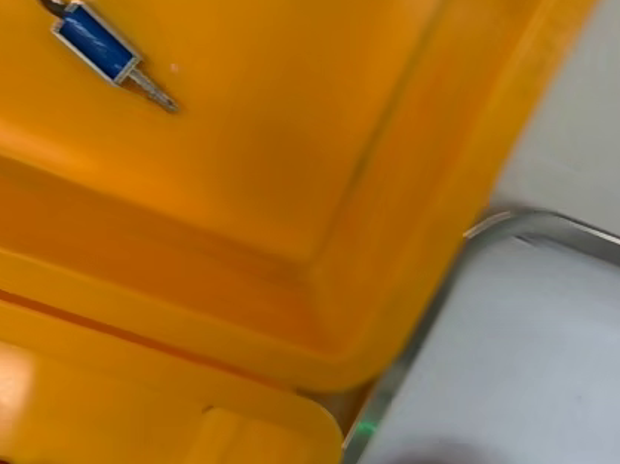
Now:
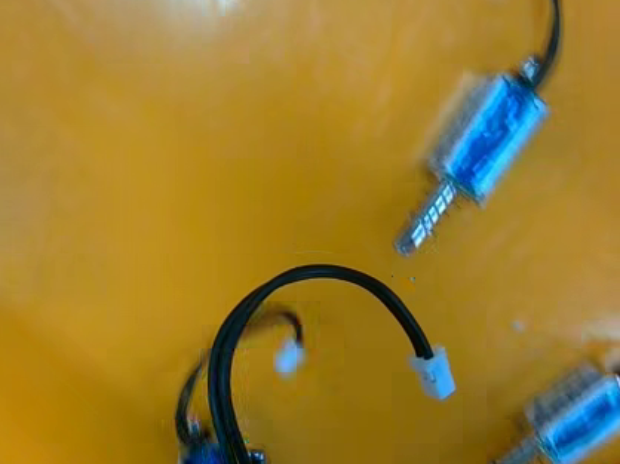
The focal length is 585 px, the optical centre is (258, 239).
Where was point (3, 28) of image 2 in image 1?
out of view
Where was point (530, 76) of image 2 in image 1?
out of view
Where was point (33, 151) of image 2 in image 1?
out of view
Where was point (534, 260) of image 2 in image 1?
out of view
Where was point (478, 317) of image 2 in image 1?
out of view
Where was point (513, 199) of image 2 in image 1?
out of view
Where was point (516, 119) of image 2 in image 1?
out of view
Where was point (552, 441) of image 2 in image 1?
out of view
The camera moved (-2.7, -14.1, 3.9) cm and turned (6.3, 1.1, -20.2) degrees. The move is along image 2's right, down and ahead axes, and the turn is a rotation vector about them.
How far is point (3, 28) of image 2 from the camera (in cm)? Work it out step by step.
Match in image 1: out of view, so can't triangulate
Estimated depth ≈ 15.5 cm
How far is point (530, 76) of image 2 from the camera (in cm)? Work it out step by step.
Match in image 1: out of view, so can't triangulate
Estimated depth ≈ 15.4 cm
